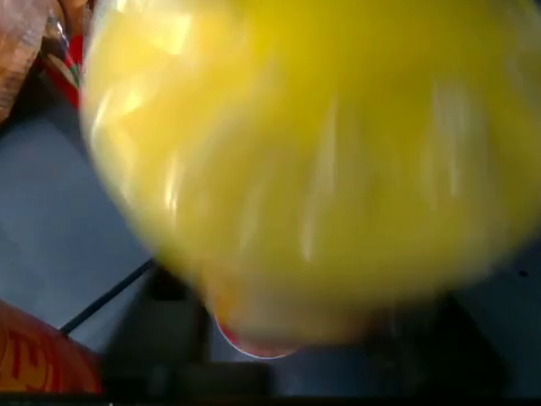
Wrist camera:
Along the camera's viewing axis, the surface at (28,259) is 24.5 centimetres out.
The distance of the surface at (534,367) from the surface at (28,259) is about 33.3 centimetres.
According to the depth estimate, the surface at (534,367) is 23.2 centimetres from the camera.
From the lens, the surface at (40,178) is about 28.3 centimetres away.
